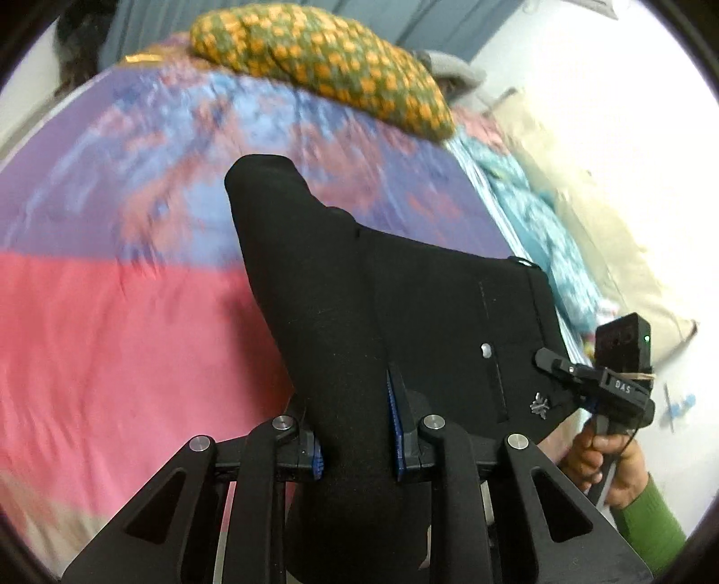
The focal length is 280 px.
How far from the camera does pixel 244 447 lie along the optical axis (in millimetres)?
63

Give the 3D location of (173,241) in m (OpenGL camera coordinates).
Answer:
(-0.208, 0.063, -0.262)

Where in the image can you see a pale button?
(486, 349)

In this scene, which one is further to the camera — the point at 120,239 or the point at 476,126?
the point at 476,126

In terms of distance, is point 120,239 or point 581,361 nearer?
point 120,239

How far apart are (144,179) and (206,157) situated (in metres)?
0.108

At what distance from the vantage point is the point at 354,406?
81mm

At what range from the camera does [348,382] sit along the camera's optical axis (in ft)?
0.277

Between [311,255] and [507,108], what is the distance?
1.829 meters

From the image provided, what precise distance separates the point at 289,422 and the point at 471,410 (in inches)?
6.64

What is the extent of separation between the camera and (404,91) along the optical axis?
0.697 m

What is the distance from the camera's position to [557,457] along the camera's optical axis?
0.398 m

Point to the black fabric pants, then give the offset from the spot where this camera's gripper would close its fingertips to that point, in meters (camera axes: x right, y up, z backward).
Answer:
(342,288), offset (-0.005, 0.038, 0.024)

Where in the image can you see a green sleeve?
[652,517]

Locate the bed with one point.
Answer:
(113, 324)

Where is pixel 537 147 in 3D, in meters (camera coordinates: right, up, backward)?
(0.941, 0.776, -1.053)

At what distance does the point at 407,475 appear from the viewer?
0.063 meters

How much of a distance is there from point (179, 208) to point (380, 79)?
731 mm

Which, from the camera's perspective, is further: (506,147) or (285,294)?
(506,147)

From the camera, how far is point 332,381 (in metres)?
0.084

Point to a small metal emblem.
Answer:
[539, 404]

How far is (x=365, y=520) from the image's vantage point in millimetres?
65
